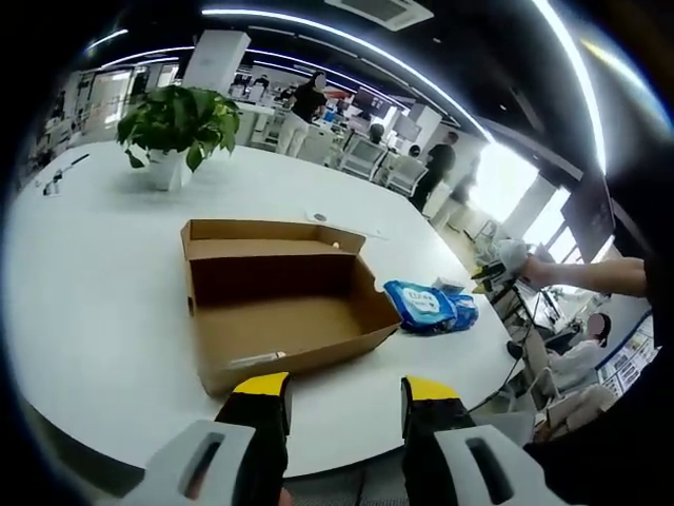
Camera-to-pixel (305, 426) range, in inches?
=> 9.4 inches
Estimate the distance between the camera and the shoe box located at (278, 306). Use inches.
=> 14.2 inches
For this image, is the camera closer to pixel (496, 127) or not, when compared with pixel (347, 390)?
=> no
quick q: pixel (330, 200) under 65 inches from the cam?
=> yes
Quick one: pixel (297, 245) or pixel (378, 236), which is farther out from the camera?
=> pixel (378, 236)
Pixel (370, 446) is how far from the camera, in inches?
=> 9.7 inches
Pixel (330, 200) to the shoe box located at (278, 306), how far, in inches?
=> 20.4 inches
